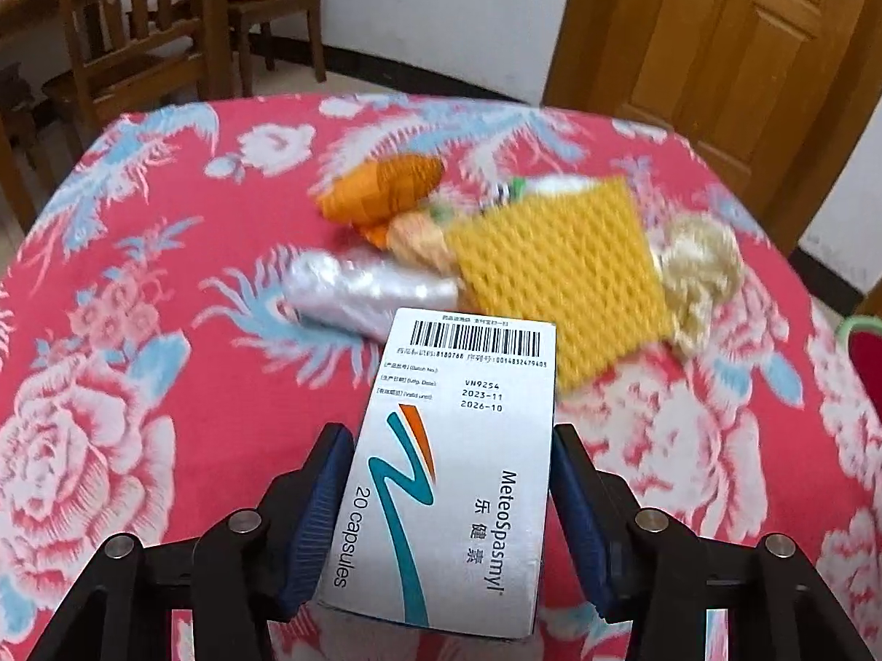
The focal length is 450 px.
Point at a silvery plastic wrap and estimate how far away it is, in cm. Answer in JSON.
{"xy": [362, 290], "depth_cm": 17.2}
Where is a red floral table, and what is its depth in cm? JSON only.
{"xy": [172, 257], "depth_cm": 20.8}
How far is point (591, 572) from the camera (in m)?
0.073
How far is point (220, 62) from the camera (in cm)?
104.7
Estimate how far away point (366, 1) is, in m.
1.420
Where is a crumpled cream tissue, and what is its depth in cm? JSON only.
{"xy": [701, 271], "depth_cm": 19.2}
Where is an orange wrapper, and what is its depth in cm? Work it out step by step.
Location: (384, 188)
Opposite edges: (346, 226), (410, 153)
Apparent span = √((410 − 346)² + (226 − 153)²) = 97 px
Physical span ≈ 4.6 cm
Distance = focal length × physical span ÷ apparent span = 450 × 4.6 ÷ 97 = 21.3 cm
